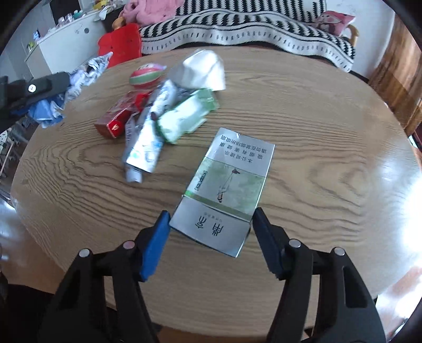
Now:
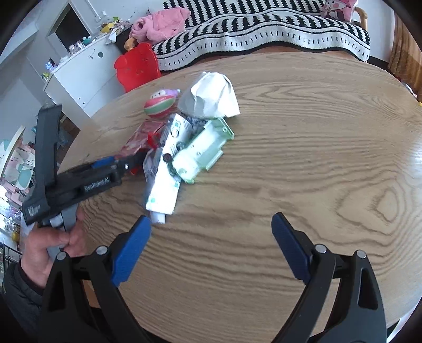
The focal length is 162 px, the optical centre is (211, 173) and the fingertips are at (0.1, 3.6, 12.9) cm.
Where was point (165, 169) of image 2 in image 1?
[150, 127]
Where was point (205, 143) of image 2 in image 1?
[189, 111]
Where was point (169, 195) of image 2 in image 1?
[151, 154]
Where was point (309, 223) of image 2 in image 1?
[287, 185]
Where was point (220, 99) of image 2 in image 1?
[209, 73]
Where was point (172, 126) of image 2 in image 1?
[162, 89]
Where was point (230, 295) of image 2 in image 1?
[212, 256]
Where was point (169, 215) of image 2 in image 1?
[149, 174]
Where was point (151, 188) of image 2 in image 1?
[134, 143]
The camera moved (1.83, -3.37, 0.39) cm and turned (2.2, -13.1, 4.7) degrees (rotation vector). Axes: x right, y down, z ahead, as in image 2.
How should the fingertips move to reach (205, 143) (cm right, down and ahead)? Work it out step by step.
In image 1: (189, 111)
Lens distortion: too large to triangulate
Estimated depth: about 18.0 cm
Right of the camera = (x - centre x) * depth / focal length = (205 - 211) * 18.0 / 162 = -0.7 cm
Down from the camera = (y - centre y) * depth / focal length = (143 - 173) * 18.0 / 162 = -3.3 cm
From the fingertips = (right, down, depth) - fingertips = (-0.7, -3.3, 18.0) - (0.1, 3.6, 12.9) = (-0.8, -6.9, 5.1) cm
If I closed now, would that point be between the fingertips? no
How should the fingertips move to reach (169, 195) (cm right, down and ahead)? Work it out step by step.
In image 1: (151, 154)
Lens distortion: small
Without the rotation = (151, 154) rotated by (-2.2, 13.1, -4.7) degrees = (190, 164)
Disparity in y = 164 - 195 = -31 px
Pixels from centre = 164 - 173 = -9 px
Depth = (focal length * move down - pixels from centre * move ahead) / disparity = (162 * (-3.37) - (-9) * 0.39) / (-31) = (-545.94 - (-3.51)) / (-31) = -542.43 / (-31) = 17.5 cm
Right of the camera: about -4.7 cm
Down from the camera: about 2.5 cm
From the fingertips = (right, down, depth) - fingertips = (-4.7, 2.5, 17.5) - (0.1, 3.6, 12.9) = (-4.8, -1.1, 4.6) cm
If I closed now, would that point be between the fingertips? no
